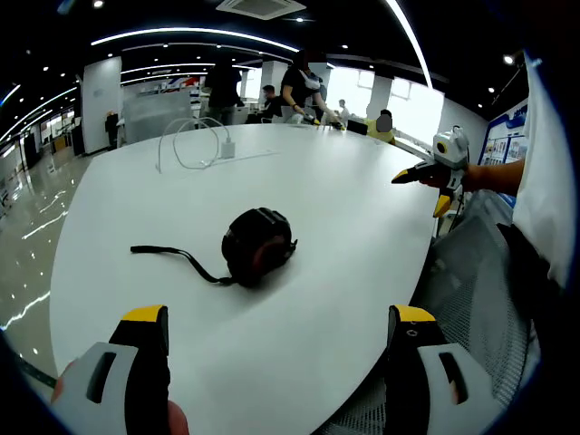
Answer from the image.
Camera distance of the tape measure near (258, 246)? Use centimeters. It's about 20 cm away.
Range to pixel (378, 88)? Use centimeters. Approximately 415 cm.
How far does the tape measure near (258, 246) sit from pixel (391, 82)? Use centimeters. Around 619 cm.
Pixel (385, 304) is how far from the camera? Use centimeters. It's about 23 cm away.
